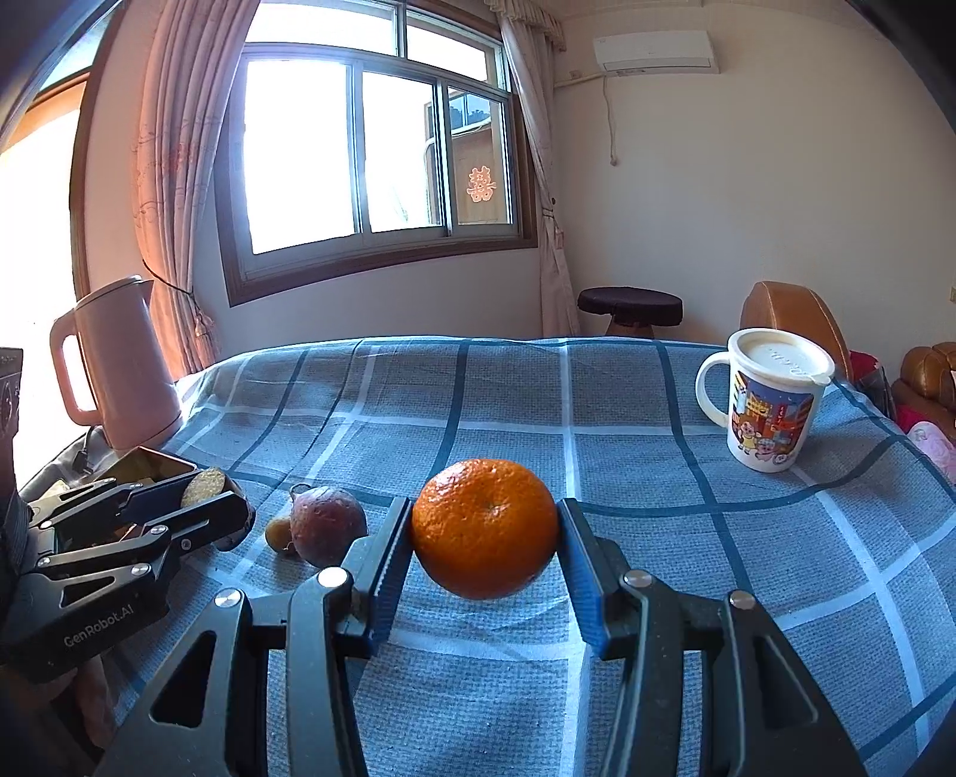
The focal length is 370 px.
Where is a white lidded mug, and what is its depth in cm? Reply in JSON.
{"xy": [771, 407], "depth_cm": 20.9}
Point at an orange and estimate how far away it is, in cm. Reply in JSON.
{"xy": [486, 529], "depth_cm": 9.7}
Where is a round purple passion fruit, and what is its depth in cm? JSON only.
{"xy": [327, 526], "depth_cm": 17.7}
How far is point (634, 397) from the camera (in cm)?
32.4
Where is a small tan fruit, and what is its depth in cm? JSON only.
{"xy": [278, 534], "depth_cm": 20.1}
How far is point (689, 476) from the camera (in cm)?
24.9
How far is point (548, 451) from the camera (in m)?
0.30
